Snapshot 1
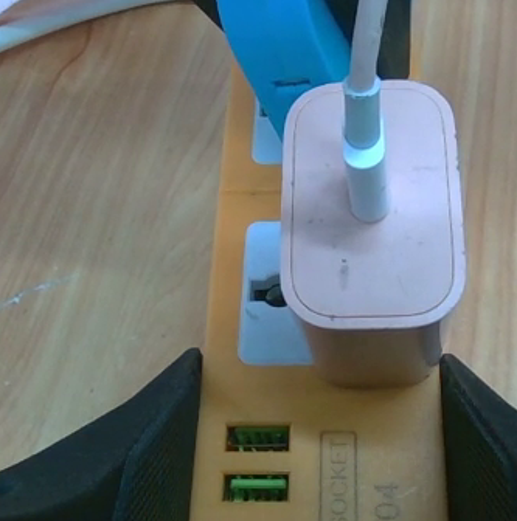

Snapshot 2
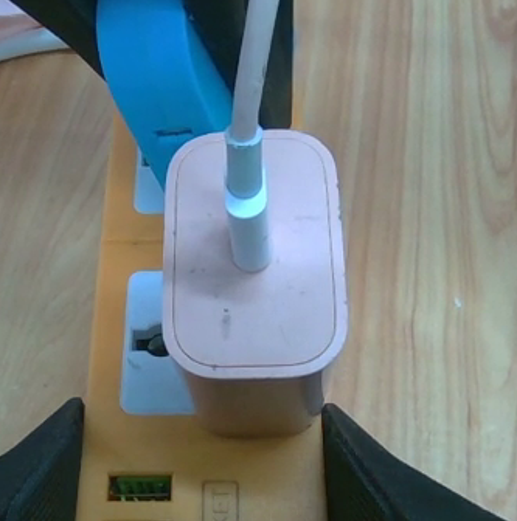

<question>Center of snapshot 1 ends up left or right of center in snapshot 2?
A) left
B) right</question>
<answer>A</answer>
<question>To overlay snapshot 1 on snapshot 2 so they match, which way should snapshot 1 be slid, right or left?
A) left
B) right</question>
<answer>A</answer>
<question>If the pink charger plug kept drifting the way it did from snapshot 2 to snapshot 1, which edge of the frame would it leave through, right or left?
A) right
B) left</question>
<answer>A</answer>
